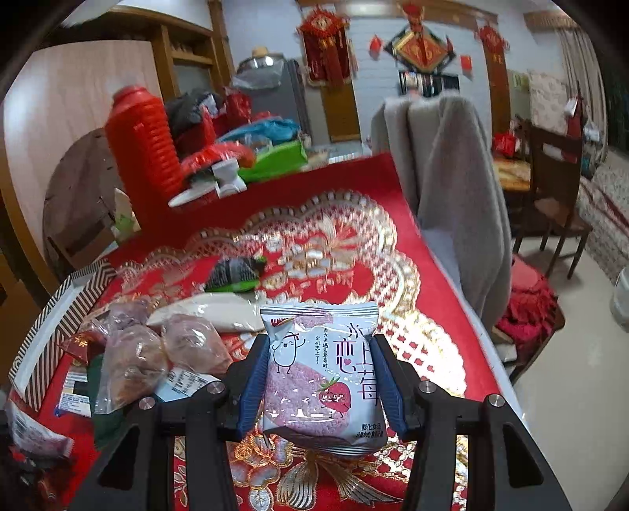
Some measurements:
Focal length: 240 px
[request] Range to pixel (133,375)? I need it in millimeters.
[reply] 127 mm
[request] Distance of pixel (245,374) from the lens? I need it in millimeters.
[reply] 84 mm
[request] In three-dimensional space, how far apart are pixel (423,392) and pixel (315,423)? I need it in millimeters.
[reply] 43 mm
